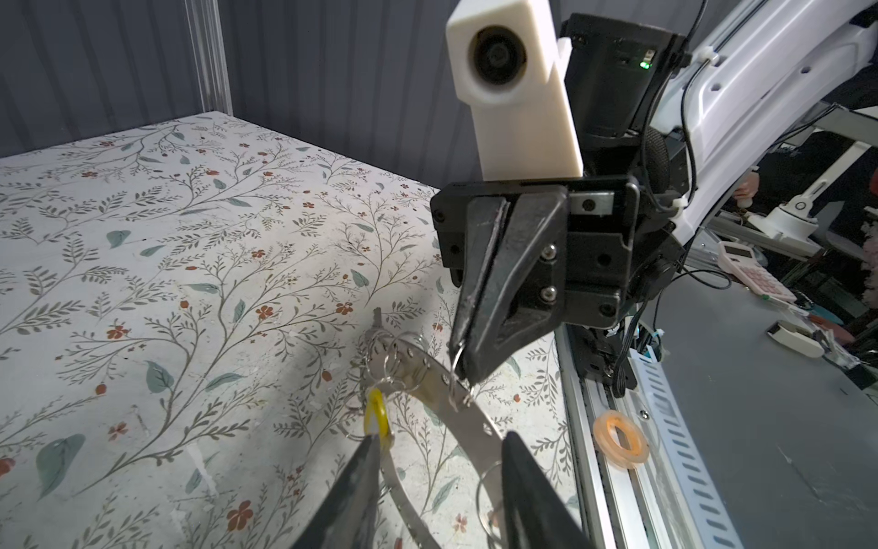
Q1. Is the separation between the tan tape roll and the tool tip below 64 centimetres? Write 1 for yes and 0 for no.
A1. 1

